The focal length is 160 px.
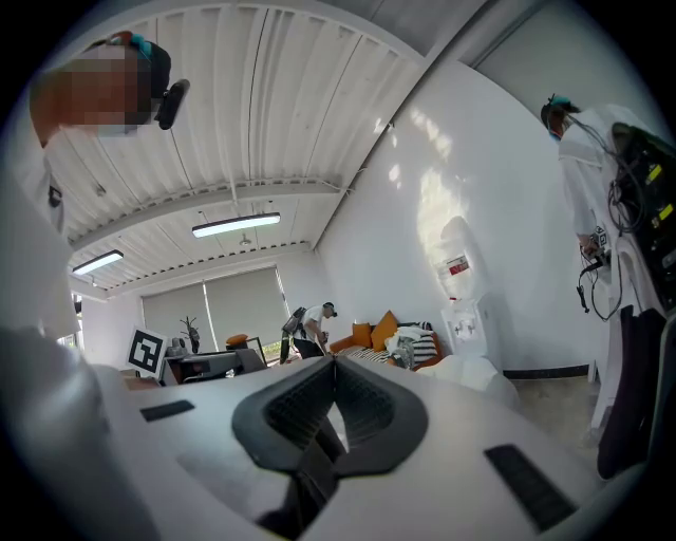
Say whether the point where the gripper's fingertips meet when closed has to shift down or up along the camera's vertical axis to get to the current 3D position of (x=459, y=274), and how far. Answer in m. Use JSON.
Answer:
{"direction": "up", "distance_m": 0.085}

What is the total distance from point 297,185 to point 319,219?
3.522ft

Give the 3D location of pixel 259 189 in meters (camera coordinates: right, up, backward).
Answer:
(-0.985, 1.111, -1.728)

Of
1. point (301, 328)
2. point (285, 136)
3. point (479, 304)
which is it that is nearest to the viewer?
point (479, 304)

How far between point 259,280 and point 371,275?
246.8 cm

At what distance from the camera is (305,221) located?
295.2cm

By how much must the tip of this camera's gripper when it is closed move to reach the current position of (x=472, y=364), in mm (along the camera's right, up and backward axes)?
(860, -489, -661)

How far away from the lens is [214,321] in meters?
2.773

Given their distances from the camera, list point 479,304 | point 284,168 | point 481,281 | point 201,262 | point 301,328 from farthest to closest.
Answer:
1. point 201,262
2. point 301,328
3. point 284,168
4. point 481,281
5. point 479,304

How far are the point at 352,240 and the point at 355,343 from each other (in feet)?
5.646

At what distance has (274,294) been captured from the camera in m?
3.377

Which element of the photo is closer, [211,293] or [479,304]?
[479,304]

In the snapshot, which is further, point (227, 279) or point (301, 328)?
point (227, 279)

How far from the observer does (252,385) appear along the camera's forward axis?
0.066 meters

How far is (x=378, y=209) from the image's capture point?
6.117 ft

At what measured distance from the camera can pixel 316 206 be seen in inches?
102.49

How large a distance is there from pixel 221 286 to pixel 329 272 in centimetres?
239.2

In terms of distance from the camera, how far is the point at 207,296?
2844 mm

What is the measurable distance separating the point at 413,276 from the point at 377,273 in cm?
58.6

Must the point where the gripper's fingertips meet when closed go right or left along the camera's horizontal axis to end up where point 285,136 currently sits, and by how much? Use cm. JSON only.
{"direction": "left", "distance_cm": 52.7}

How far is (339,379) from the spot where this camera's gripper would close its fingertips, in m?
0.019

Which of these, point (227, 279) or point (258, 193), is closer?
point (258, 193)

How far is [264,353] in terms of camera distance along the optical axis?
2.968 metres

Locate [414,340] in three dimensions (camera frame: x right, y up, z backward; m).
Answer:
(0.724, -0.590, -1.385)

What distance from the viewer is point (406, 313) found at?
183.4 centimetres

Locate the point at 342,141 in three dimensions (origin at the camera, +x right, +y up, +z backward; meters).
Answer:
(0.051, 1.599, -1.523)

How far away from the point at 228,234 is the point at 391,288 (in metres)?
2.741
